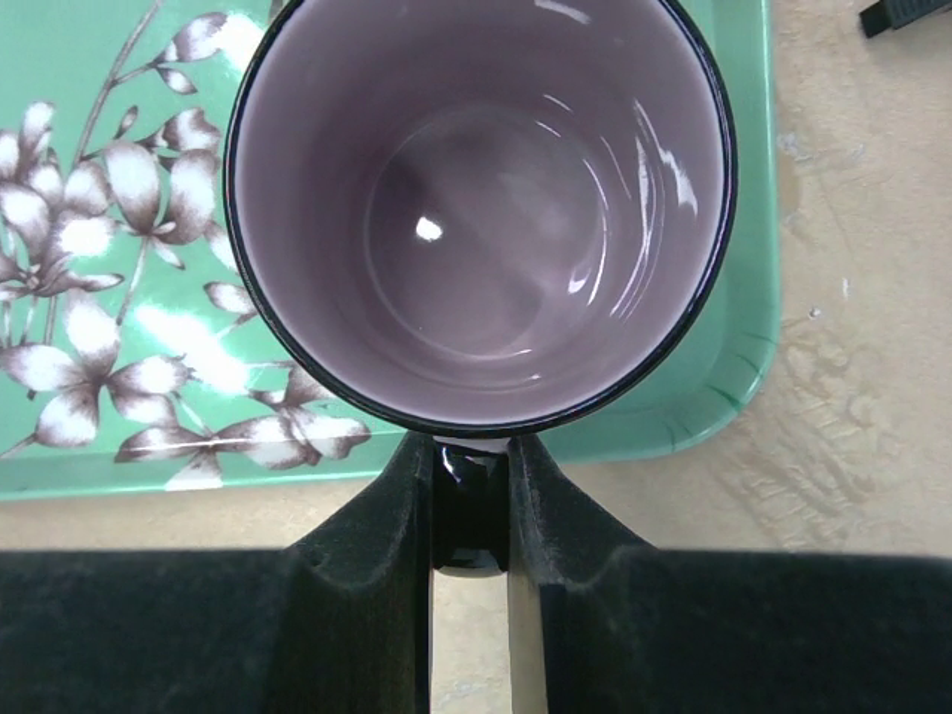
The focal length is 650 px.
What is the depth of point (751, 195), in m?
0.203
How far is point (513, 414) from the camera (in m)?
0.118
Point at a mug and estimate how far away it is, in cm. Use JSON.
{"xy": [482, 171], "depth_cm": 14.9}
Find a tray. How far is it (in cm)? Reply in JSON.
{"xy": [70, 371], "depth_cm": 22.6}
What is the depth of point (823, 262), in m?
0.215
